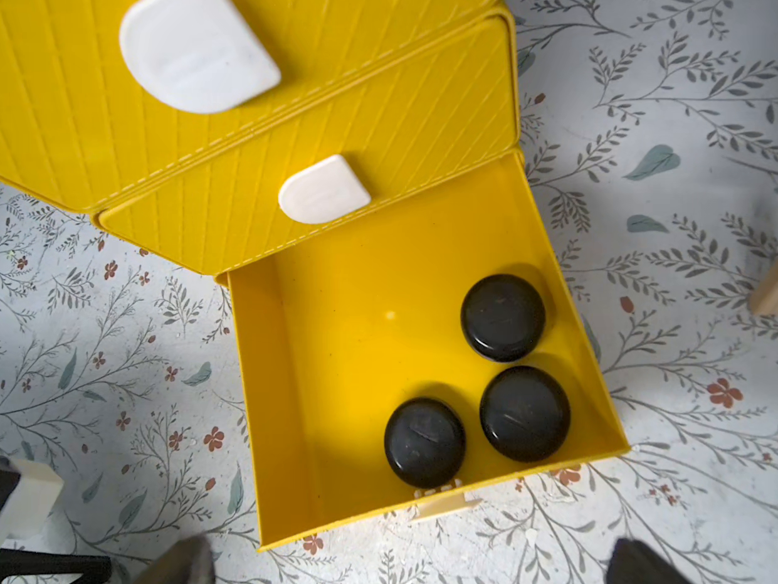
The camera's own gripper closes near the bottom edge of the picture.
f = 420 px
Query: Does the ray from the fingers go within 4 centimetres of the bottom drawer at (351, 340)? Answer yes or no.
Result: No
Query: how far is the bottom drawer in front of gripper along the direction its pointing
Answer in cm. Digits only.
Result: 20
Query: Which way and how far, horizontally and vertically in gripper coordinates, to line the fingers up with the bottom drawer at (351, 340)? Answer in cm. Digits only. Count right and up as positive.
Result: (-5, -6)
